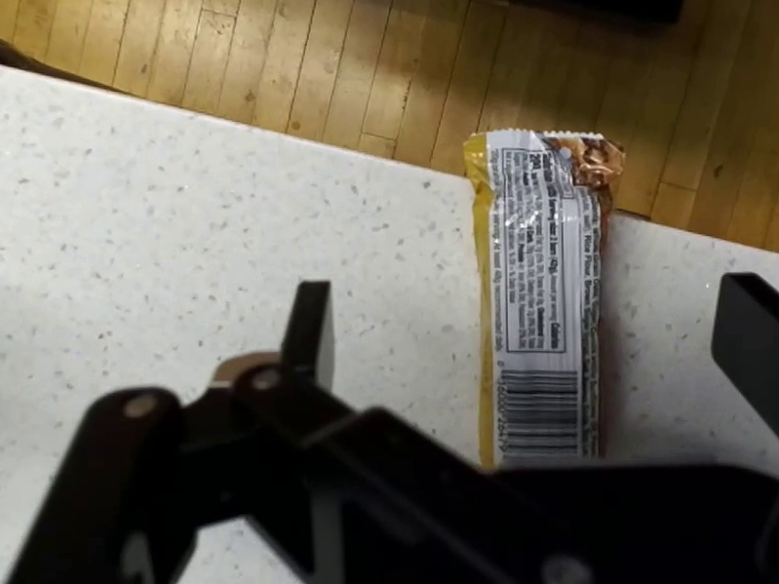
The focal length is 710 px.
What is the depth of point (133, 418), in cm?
10.3
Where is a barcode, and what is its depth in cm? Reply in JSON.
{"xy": [537, 392], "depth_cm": 23.5}
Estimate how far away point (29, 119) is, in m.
0.267
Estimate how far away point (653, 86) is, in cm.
108.7
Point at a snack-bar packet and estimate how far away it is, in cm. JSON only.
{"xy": [542, 175], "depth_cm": 24.1}
